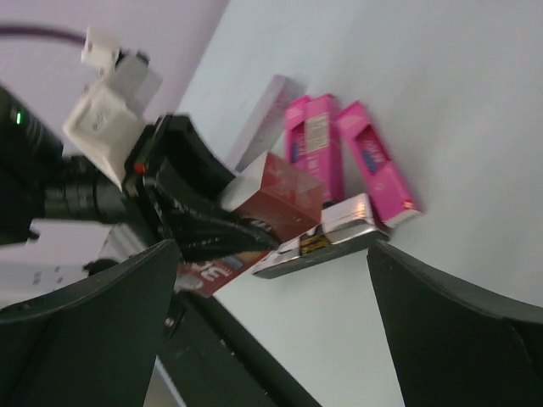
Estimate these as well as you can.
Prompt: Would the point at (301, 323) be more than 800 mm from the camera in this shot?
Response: No.

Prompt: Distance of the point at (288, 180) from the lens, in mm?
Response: 253 mm.

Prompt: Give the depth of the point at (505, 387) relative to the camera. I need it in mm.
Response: 63 mm.

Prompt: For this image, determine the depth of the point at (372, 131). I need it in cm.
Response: 41.7 cm.

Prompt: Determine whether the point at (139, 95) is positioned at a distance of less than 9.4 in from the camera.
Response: Yes.

